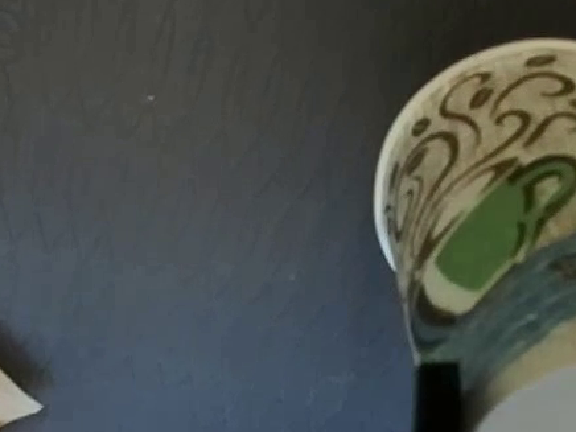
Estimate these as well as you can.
**Find the distance between the spot at (375, 422) and the camera. A rough figure will do.**
approximately 0.33 m

**Find the depth of the spot at (204, 38). A rough figure will do.**
approximately 0.27 m

**Please compute the straight-line distance between the spot at (375, 422) and the spot at (186, 229). A rough figure will do.**
approximately 0.09 m

